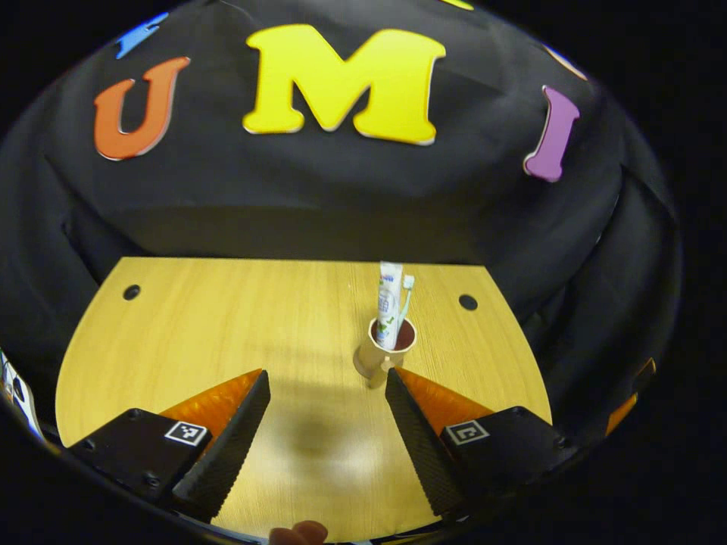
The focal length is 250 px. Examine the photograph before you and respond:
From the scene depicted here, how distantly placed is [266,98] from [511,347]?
2.192ft

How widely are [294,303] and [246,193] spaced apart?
24.0cm

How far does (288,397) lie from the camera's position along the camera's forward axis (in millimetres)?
291

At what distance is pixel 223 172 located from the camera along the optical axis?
310 mm

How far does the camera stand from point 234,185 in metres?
0.333

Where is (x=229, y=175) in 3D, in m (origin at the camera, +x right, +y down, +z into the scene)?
(-0.209, -0.180, 0.318)

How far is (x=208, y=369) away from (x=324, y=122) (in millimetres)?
464

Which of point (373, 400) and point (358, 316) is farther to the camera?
point (358, 316)

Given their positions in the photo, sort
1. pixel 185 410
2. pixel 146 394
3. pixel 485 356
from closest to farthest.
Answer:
pixel 185 410 → pixel 146 394 → pixel 485 356

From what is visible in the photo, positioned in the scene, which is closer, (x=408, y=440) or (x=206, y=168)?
(x=408, y=440)

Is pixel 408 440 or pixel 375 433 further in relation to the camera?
pixel 375 433

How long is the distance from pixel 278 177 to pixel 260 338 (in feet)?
0.988

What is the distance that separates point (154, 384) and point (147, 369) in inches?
1.36

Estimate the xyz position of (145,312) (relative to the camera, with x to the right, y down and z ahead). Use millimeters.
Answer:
(-421, 87, 322)

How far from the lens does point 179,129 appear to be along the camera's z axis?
23.5cm

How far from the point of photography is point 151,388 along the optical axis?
22.2cm

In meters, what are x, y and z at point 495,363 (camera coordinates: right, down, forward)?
(0.255, 0.189, 0.378)

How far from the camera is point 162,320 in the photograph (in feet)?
1.057

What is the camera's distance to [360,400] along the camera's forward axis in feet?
1.019

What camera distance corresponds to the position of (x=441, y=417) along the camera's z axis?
0.092 m

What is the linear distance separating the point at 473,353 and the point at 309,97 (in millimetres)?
555

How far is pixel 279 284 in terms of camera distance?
0.452m

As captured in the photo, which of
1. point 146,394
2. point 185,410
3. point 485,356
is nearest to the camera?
point 185,410
